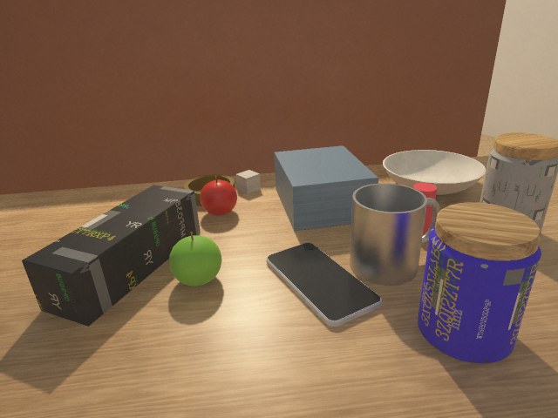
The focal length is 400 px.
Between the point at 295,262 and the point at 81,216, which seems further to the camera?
the point at 81,216

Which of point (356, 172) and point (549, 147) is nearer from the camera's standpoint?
point (549, 147)

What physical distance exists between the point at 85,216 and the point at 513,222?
63.2 centimetres

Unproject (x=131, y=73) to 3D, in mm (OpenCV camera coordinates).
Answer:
(-352, -323, 952)

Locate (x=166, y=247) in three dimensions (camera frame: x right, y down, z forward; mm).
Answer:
(-153, 53, 544)

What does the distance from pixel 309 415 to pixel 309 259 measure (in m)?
0.221

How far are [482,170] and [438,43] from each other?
469 millimetres

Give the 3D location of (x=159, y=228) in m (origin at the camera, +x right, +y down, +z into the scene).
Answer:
(-0.156, 0.026, 0.525)

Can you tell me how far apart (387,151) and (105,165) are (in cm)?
76.1

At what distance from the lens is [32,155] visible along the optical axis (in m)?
1.009

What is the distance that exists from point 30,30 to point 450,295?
3.301 ft

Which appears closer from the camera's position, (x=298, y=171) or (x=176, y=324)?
(x=176, y=324)

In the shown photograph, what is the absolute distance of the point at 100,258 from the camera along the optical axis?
0.438 m

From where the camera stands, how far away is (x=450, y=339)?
1.196 ft

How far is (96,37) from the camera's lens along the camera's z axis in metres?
0.911

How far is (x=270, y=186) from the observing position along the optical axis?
76.7 cm

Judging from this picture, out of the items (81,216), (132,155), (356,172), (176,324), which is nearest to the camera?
(176,324)

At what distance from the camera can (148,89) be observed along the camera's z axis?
972mm

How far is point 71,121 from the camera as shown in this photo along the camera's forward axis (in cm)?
98.4

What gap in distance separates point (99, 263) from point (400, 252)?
337 mm

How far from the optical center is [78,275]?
414 millimetres

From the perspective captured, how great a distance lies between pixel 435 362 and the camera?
1.225ft

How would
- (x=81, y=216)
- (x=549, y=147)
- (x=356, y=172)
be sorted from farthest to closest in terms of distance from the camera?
(x=81, y=216), (x=356, y=172), (x=549, y=147)
